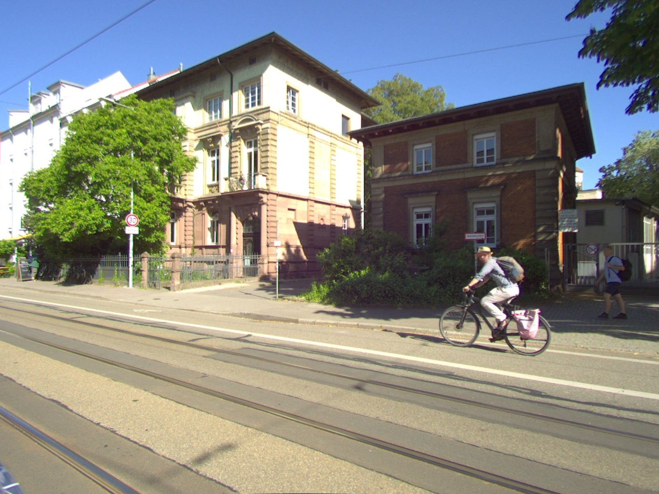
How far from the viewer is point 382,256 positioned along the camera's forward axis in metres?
16.0

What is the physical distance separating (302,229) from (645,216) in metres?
24.5

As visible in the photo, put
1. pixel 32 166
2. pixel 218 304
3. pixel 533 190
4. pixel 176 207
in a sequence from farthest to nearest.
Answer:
pixel 32 166 > pixel 176 207 > pixel 533 190 > pixel 218 304

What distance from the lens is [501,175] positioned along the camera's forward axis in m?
16.7

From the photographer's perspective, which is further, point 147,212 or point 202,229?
point 202,229

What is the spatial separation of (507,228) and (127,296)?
16.0 m

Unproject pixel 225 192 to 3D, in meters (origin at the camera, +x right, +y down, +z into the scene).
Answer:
(-6.05, -3.04, 23.41)

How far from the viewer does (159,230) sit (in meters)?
21.6

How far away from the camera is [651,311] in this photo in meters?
12.1

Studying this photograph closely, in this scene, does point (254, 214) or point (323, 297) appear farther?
point (254, 214)

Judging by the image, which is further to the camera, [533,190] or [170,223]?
[170,223]

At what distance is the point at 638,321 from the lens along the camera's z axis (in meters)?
10.7

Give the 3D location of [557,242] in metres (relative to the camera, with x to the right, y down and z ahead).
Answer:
(8.37, -0.17, 15.71)

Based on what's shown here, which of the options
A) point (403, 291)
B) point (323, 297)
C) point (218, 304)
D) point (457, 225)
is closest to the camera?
point (403, 291)

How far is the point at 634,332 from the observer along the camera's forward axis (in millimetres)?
9461

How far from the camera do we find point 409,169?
1887cm

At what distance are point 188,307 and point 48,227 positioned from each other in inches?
485

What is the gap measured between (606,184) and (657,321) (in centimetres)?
5950

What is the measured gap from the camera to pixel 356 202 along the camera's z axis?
3056cm

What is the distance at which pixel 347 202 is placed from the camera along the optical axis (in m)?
29.6

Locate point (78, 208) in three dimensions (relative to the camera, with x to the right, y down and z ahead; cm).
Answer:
(-1173, -173, 1845)

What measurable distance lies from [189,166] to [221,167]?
2531 mm

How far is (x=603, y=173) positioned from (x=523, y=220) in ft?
186
